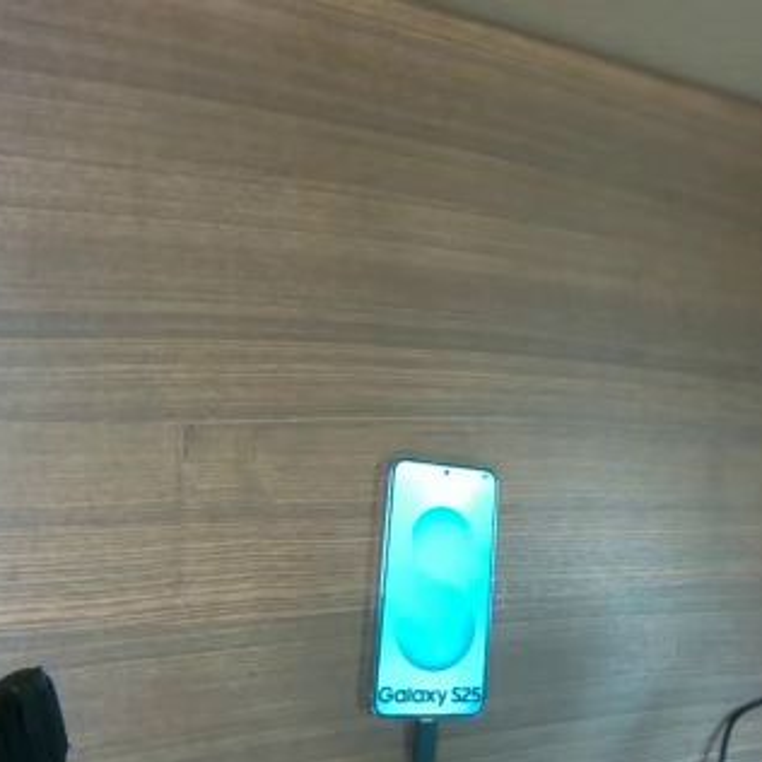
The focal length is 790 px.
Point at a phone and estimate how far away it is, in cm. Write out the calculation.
Location: (442, 497)
Edge pixels: (428, 716), (445, 466)
Apparent size = √((445 − 428)² + (716 − 466)²) = 251 px
Physical size ≈ 14.3 cm
Depth = focal length × physical size ÷ apparent size = 790 × 14.3 ÷ 251 = 45.0 cm
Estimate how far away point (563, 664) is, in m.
0.49
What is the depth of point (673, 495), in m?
0.55
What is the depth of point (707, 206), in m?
0.60
